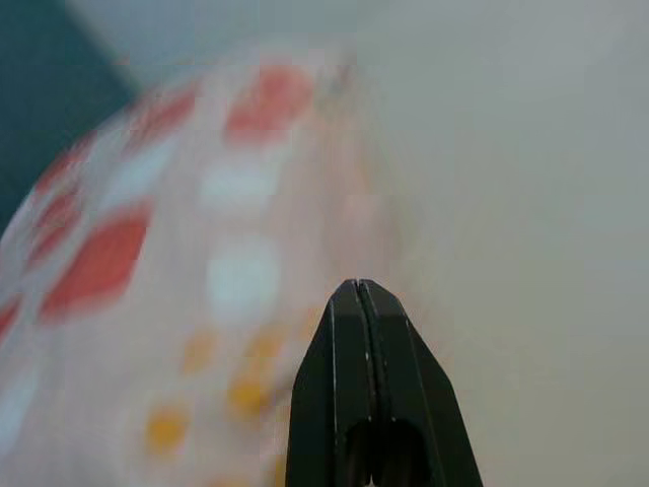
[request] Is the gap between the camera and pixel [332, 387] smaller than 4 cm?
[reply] No.
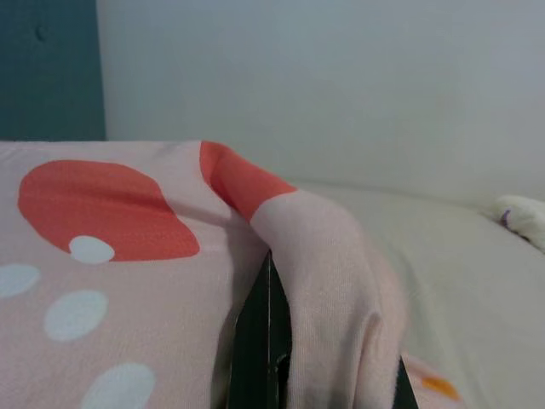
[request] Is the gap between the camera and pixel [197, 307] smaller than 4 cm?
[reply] No.
